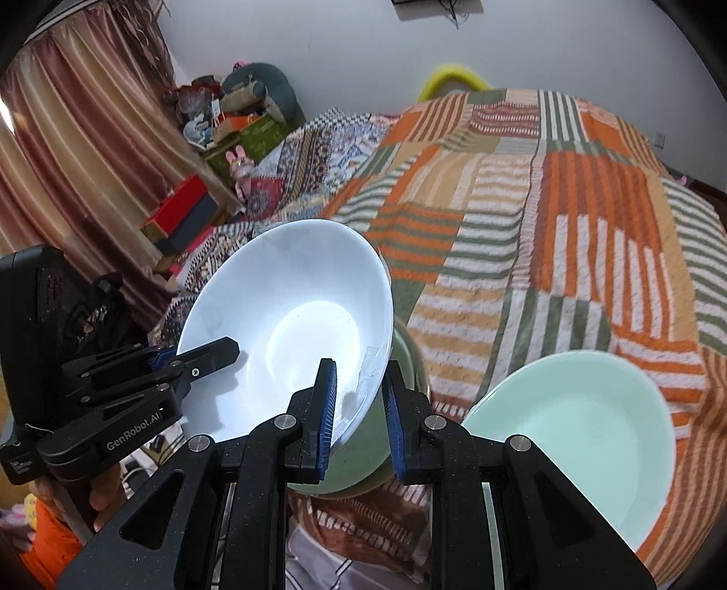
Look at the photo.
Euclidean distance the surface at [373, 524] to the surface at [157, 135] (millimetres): 1899
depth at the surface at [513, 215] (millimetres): 269
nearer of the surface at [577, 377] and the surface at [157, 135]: surface at [577, 377]
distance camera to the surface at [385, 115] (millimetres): 825
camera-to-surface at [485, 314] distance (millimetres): 218
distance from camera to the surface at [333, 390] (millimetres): 105
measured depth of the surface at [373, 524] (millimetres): 161
